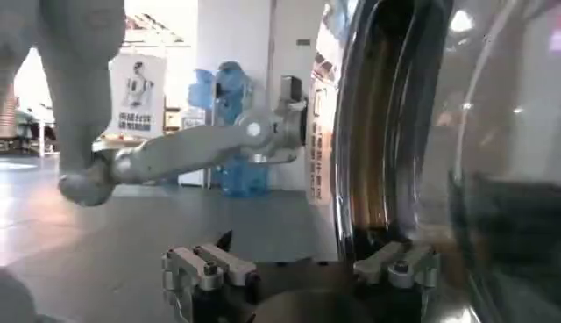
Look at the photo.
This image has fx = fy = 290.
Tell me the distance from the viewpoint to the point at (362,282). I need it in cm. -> Approx. 12.9 centimeters
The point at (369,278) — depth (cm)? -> Approx. 12.8 centimeters
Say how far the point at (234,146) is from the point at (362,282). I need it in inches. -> Approx. 16.3 inches
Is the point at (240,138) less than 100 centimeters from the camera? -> Yes
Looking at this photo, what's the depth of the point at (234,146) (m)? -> Approx. 0.514 meters
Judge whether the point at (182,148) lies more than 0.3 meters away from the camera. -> Yes
